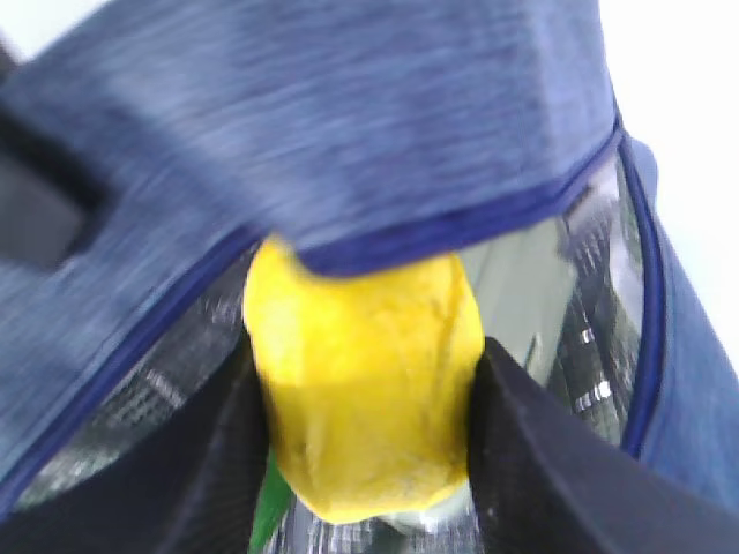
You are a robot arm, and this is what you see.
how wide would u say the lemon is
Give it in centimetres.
Around 3.7 cm.
